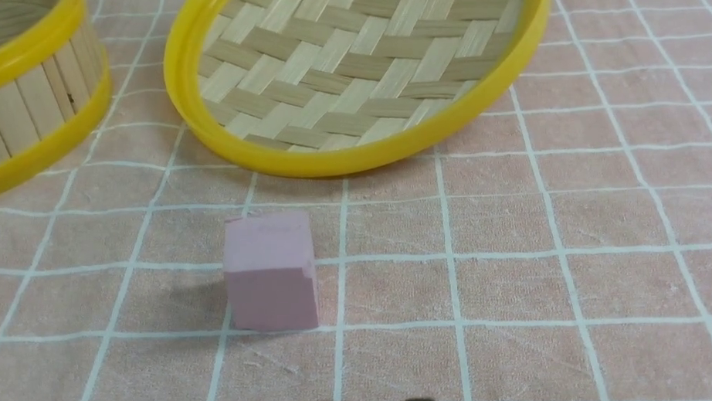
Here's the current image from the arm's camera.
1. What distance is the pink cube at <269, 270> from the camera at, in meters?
The depth is 0.267 m.
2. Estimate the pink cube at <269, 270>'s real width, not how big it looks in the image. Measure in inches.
Probably around 1.4 in.
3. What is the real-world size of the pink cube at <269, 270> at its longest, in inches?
It measures roughly 1.9 in.
